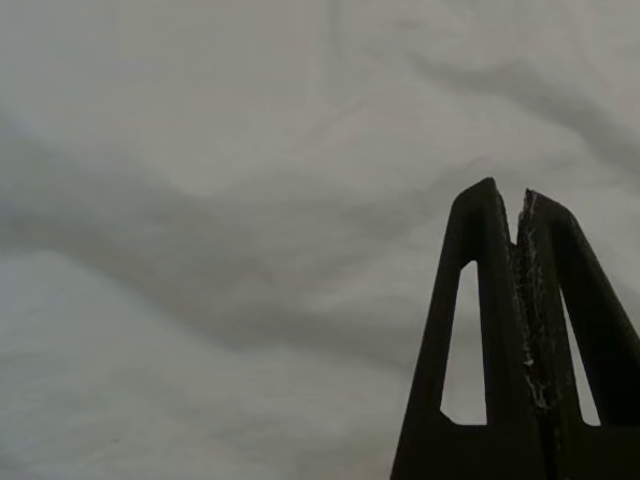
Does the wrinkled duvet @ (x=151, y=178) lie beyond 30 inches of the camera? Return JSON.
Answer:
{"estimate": false}
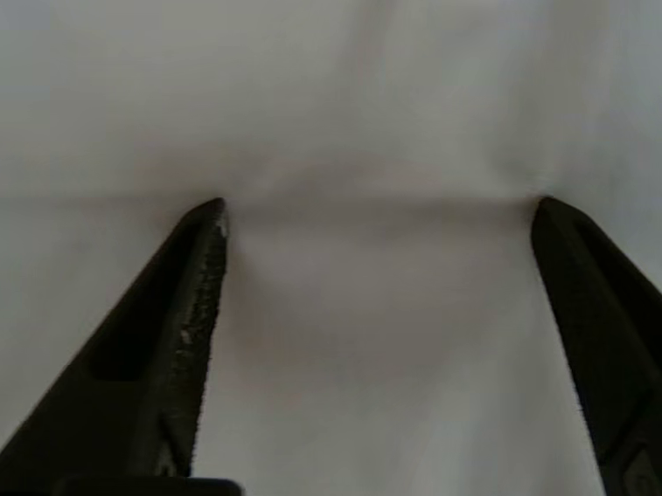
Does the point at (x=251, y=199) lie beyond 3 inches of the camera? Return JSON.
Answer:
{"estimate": true}
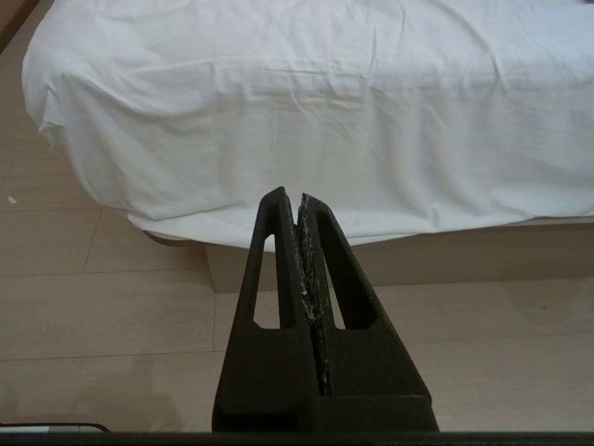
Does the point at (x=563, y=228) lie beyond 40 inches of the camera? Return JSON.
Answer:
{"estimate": false}
